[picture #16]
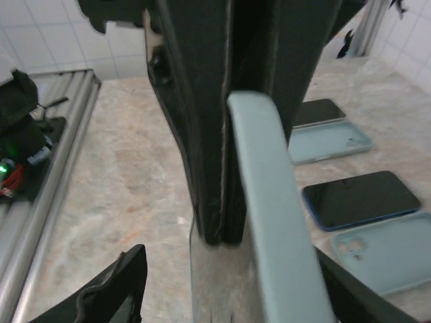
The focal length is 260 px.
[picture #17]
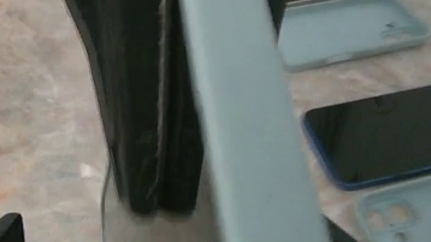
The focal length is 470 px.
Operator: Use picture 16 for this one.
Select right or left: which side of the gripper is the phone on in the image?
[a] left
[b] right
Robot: [b]
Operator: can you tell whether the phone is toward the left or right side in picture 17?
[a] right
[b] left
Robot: [a]
